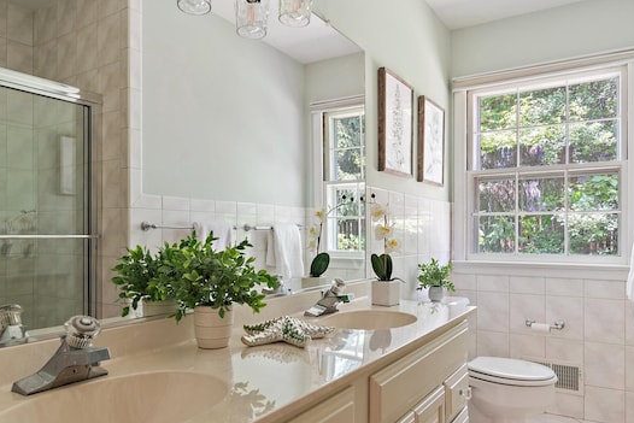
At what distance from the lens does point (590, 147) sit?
10.3ft

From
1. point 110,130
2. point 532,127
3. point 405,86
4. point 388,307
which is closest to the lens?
point 110,130

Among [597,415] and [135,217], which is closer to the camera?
[135,217]

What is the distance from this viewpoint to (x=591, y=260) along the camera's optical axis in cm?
308

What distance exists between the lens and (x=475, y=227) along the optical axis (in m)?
3.49

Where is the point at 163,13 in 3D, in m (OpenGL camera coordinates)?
(-0.43, 0.56, -1.37)

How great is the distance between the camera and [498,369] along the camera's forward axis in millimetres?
2629

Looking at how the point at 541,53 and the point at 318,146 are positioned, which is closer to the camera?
the point at 318,146

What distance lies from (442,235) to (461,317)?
60.8 inches

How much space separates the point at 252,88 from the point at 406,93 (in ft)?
4.35

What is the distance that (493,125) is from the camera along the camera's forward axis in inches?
136

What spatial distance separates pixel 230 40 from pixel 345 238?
3.31 feet

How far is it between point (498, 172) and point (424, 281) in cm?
109

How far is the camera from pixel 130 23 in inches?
50.1

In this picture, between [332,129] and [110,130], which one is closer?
[110,130]

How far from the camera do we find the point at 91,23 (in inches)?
46.1

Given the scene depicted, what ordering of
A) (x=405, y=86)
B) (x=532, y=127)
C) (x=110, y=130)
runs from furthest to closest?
(x=532, y=127) → (x=405, y=86) → (x=110, y=130)

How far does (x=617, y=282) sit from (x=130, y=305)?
2.88 metres

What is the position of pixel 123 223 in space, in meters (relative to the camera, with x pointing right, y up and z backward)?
(-0.49, -0.03, -1.23)

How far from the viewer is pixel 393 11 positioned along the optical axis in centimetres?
275

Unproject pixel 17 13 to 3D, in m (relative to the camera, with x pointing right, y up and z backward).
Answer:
(-0.62, 0.41, -1.01)

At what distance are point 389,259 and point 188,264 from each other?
3.78 ft

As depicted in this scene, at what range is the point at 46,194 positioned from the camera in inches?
42.0
